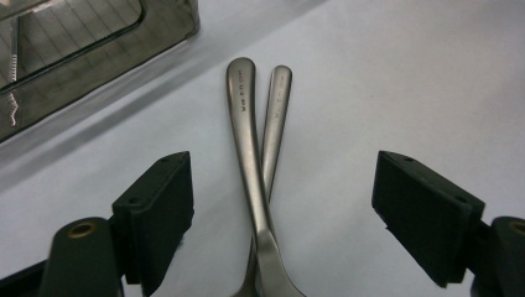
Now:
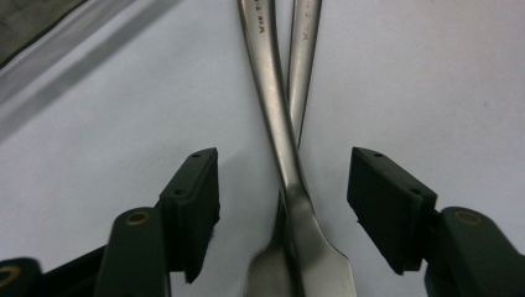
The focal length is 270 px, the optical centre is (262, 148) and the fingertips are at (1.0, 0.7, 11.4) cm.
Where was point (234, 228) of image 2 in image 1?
[210, 272]
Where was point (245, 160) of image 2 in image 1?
[224, 210]
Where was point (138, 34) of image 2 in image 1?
[147, 106]
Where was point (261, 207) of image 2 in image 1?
[236, 253]
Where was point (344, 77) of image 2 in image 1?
[307, 147]
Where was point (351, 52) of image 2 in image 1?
[312, 129]
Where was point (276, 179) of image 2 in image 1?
[250, 227]
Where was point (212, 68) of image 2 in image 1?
[203, 135]
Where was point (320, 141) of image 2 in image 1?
[287, 198]
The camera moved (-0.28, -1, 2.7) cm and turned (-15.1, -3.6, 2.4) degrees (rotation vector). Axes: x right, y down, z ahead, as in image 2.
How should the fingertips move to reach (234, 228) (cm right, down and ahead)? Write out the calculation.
In image 1: (210, 272)
Lens distortion: small
With the camera's turn undone = (210, 272) rotated by (15.1, 3.6, -2.4) degrees = (234, 194)
Shift in y = 194 − 228 = -34 px
Pixels from centre = 194 − 148 = 46 px
Depth = (focal length × move down − pixels from centre × move ahead) ÷ shift = (270 × (-1) − 46 × 2.7) ÷ (-34) = (-270 − 124.2) ÷ (-34) = -394.2 ÷ (-34) = 11.6 cm
Right of the camera = (x − centre x) × depth ÷ focal length = (234 − 262) × 11.6 ÷ 270 = -1.2 cm
Down from the camera = (y − centre y) × depth ÷ focal length = (228 − 148) × 11.6 ÷ 270 = 3.4 cm
From the fingertips = (right, down, depth) − fingertips = (-1.2, 3.4, 11.6) − (1.0, 0.7, 11.4) = (-2.2, 2.7, 0.2) cm
Is that point where the fingertips would close? no
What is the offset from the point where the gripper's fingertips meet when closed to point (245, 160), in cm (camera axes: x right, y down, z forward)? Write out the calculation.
In image 1: (224, 210)
Lens distortion: small
With the camera's turn undone = (224, 210) rotated by (15.1, 3.6, -2.4) degrees = (243, 139)
Shift in y = 139 − 160 = -21 px
Pixels from centre = 139 − 148 = -9 px
Depth = (focal length × move down − pixels from centre × move ahead) ÷ shift = (270 × (-1) − (-9) × 2.7) ÷ (-21) = (-270 − (-24.3)) ÷ (-21) = -245.7 ÷ (-21) = 11.7 cm
Right of the camera = (x − centre x) × depth ÷ focal length = (245 − 262) × 11.7 ÷ 270 = -0.7 cm
Down from the camera = (y − centre y) × depth ÷ focal length = (160 − 148) × 11.7 ÷ 270 = 0.5 cm
From the fingertips = (right, down, depth) − fingertips = (-0.7, 0.5, 11.7) − (1.0, 0.7, 11.4) = (-1.7, -0.2, 0.3) cm
Is that point where the fingertips would close? yes
